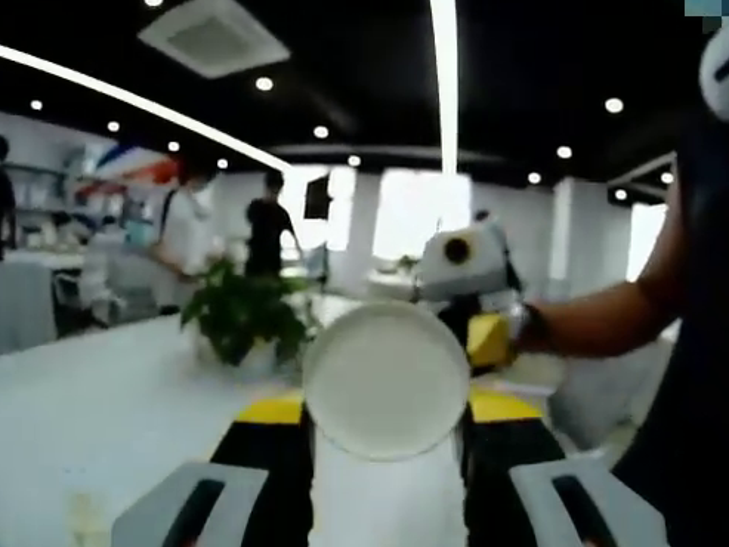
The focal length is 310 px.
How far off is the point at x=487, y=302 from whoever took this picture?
0.258 m or so.

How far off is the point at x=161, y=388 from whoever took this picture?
0.628 m or so.

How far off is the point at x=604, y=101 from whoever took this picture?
2.132 m or so.

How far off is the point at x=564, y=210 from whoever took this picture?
4.280 m or so.

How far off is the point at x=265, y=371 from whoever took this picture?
0.822 m or so.

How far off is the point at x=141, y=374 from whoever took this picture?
0.654 m or so.

